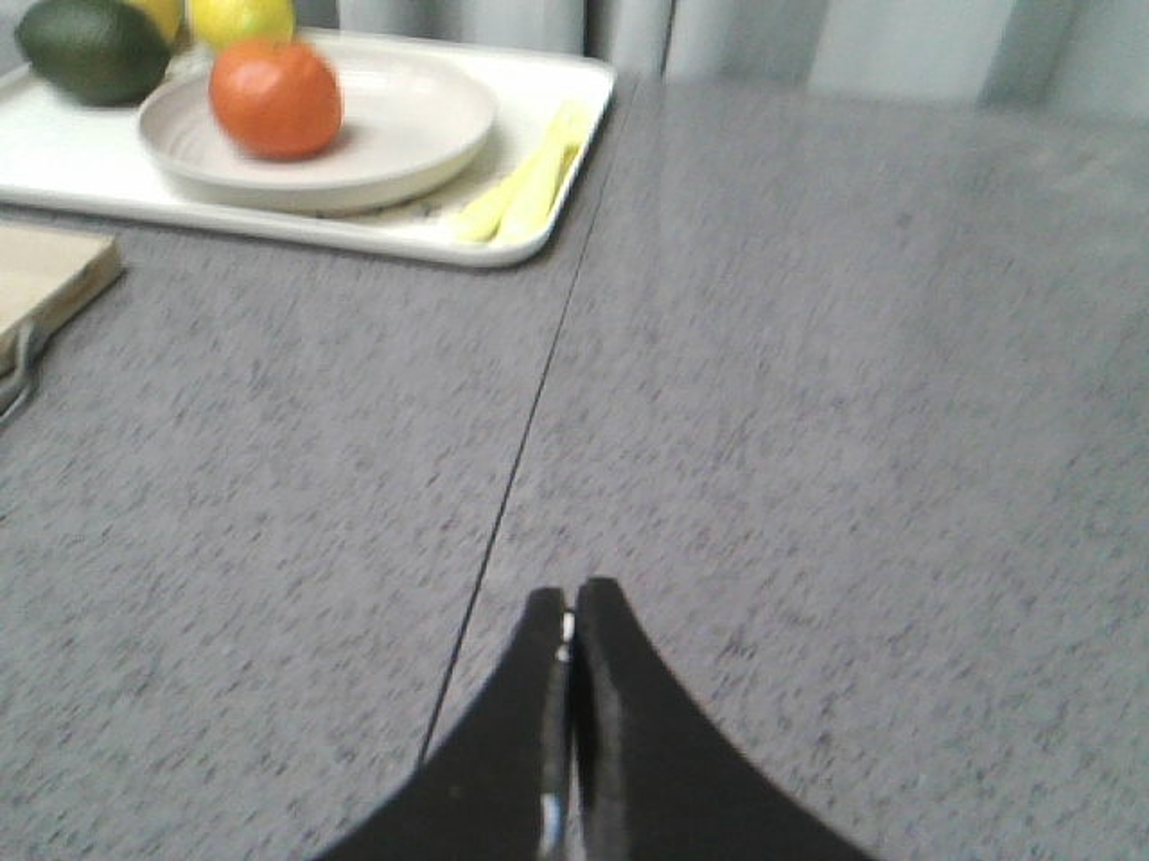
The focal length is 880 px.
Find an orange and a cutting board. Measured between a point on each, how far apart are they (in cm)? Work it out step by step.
Orange: at (277, 99), depth: about 47.5 cm
Cutting board: at (54, 269), depth: about 40.1 cm
Gap in the image plane: about 12.7 cm
Depth gap = 47.5 - 40.1 = 7.4 cm
Total distance = sqrt(gap in the image plane^2 + depth gap^2) = sqrt(12.7^2 + 7.4^2) = 14.7 cm
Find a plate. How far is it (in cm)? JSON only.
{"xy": [417, 117], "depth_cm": 58.5}
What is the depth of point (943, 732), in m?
0.254
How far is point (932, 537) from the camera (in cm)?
31.2
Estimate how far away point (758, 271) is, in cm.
45.0
